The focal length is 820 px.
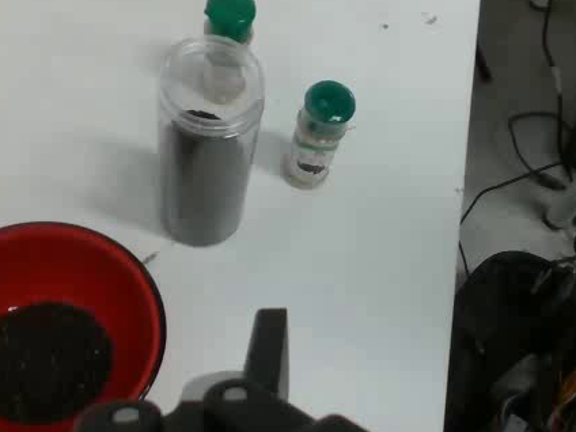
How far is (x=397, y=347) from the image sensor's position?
62.1cm

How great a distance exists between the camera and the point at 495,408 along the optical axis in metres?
1.01

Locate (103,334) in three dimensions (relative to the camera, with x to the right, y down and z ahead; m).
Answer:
(-0.130, 0.084, 0.589)

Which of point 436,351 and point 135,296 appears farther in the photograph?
point 436,351

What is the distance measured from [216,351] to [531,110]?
97.0 cm

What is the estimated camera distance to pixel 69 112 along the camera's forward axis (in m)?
0.67

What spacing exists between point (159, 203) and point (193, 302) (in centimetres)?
8.5

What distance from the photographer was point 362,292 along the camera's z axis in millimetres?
635

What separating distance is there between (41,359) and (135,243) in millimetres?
109

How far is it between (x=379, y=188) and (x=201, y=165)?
0.20m

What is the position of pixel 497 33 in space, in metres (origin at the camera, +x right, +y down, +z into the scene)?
(0.375, -0.327, 1.464)

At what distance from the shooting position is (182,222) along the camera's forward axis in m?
0.60

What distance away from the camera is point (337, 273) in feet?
2.10

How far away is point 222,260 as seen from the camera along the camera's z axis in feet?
2.07

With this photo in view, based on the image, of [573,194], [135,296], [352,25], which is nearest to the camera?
[135,296]

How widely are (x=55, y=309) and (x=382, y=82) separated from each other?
0.33 m

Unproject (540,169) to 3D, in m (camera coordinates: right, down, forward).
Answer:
(0.420, -0.078, 1.353)

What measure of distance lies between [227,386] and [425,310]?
0.51m

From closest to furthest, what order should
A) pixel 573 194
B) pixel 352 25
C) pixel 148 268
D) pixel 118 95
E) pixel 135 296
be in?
pixel 135 296
pixel 148 268
pixel 118 95
pixel 352 25
pixel 573 194

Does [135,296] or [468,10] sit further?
[468,10]

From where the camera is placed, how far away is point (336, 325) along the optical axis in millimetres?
622

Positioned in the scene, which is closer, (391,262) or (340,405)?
(340,405)

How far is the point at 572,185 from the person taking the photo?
1223 mm
